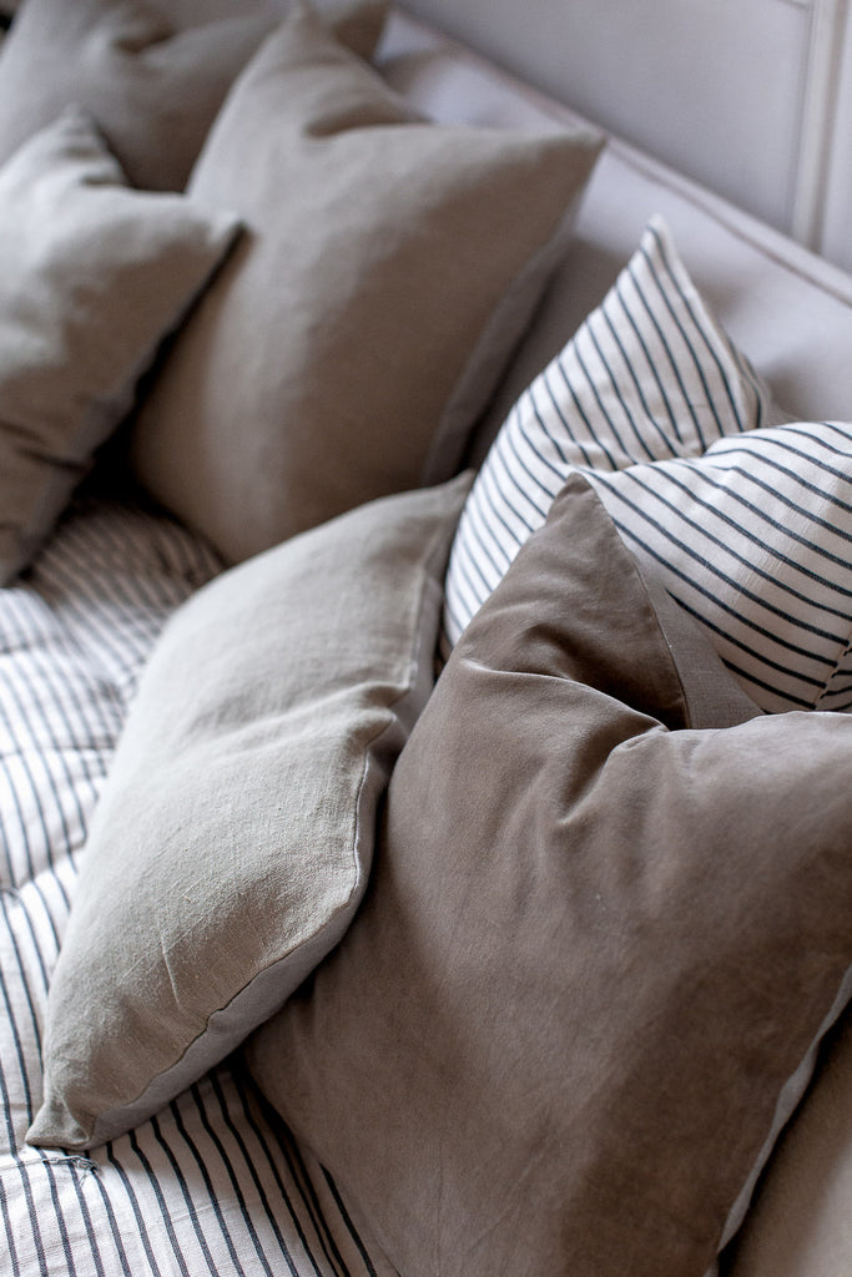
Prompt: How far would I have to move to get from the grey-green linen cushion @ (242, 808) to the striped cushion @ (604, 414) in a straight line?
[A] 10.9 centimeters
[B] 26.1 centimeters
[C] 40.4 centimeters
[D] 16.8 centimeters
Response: C

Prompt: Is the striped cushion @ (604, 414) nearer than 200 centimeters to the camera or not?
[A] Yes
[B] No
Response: A

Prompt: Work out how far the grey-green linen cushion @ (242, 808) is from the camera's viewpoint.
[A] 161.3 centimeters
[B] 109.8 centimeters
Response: B

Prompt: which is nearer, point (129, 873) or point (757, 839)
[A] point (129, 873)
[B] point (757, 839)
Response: B

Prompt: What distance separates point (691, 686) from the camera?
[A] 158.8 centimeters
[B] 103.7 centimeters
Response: B

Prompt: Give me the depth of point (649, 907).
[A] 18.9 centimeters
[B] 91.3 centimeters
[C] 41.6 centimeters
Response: B

